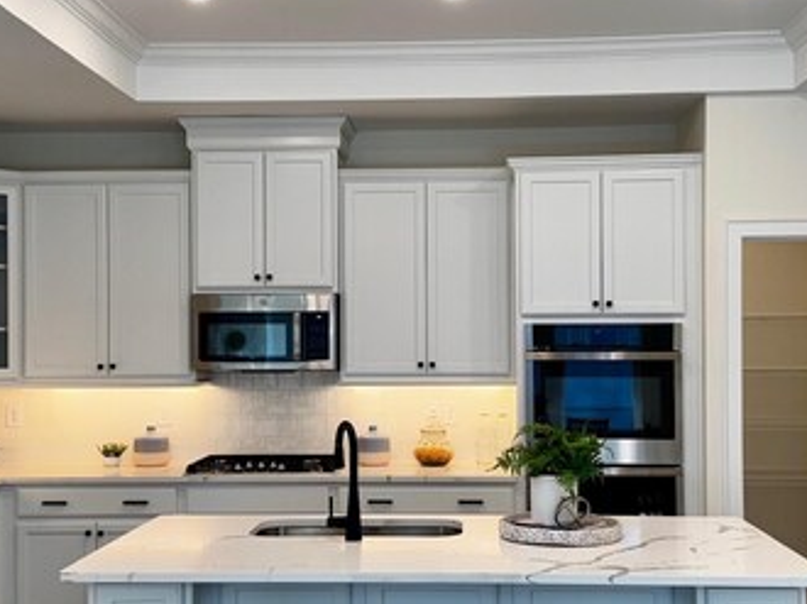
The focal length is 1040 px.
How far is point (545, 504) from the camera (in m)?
3.211
